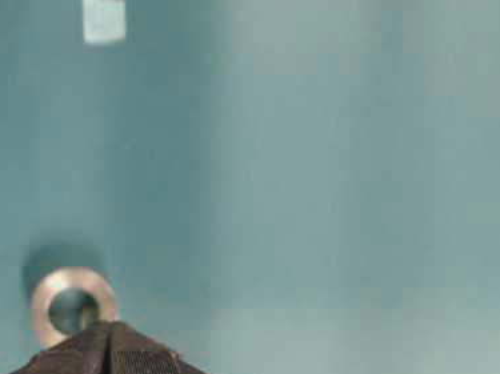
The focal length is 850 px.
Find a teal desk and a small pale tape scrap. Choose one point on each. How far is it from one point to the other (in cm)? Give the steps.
Teal desk: at (362, 230), depth ~ 23.3 cm
Small pale tape scrap: at (103, 19), depth ~ 22.2 cm
Gap across the image ~ 8.9 cm
Depth gap = 23.3 - 22.2 = 1.1 cm
Straight-line distance = sqrt(gap across the image**2 + depth gap**2) = sqrt(8.9**2 + 1.1**2) = 9.0 cm
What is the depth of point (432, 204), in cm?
23.1
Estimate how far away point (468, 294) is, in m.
0.235
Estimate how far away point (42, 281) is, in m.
0.228
